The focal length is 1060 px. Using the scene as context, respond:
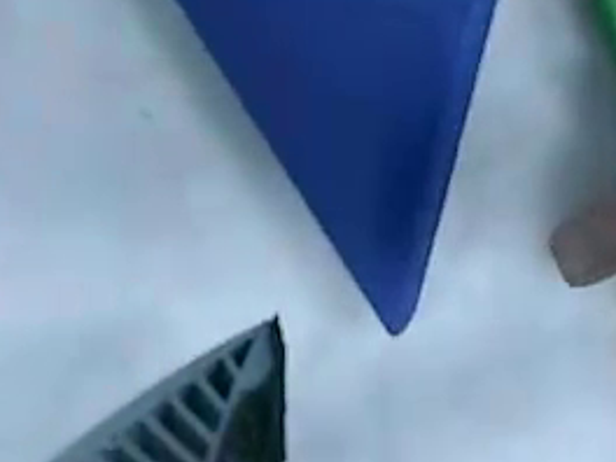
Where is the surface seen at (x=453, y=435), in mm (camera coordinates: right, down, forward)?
(19, 27, 143)

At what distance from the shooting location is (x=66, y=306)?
0.137 meters

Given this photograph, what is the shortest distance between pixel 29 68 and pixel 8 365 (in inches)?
1.55

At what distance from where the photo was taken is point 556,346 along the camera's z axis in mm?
139

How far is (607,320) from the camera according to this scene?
0.138 metres

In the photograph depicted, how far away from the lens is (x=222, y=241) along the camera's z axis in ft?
0.439

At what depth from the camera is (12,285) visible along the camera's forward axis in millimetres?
136

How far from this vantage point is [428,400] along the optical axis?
0.465ft

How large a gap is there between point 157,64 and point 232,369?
1.49 inches

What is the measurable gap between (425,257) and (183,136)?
0.033 meters

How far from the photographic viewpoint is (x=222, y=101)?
0.128 metres

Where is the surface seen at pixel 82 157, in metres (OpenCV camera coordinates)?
(-0.028, -0.009, 0.130)

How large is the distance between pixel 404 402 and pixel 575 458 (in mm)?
24

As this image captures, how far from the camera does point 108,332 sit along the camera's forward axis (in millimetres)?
138

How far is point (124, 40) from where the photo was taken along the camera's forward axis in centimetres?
12.5

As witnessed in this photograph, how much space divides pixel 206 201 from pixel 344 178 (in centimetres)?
1.9

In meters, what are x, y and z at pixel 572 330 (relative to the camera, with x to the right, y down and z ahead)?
(0.034, 0.013, 0.139)
